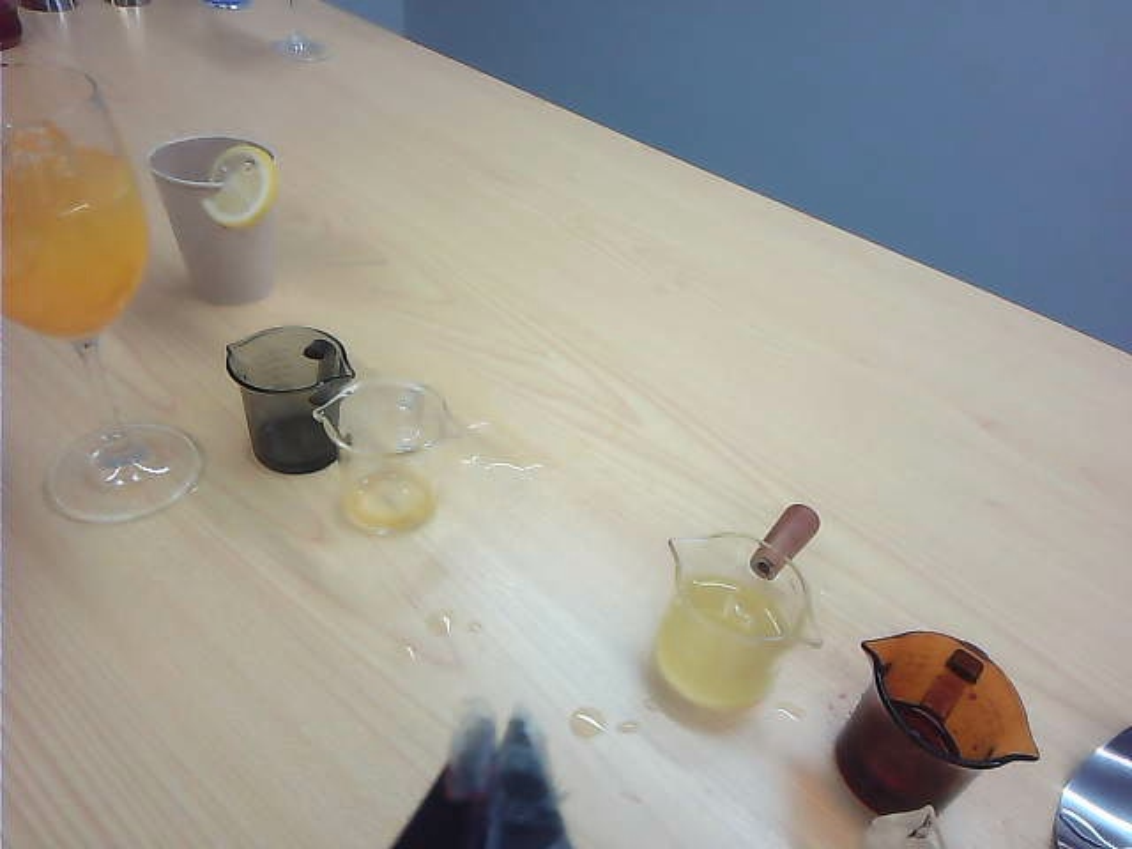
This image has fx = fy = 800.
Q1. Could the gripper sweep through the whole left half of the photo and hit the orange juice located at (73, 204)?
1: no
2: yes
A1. 2

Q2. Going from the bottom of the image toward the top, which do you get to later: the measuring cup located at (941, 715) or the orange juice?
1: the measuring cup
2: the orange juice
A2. 2

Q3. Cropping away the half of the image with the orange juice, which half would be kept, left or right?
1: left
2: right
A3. 2

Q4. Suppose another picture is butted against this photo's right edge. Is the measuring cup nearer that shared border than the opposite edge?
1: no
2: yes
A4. 2

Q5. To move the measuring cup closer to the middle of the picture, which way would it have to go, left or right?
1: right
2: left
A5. 2

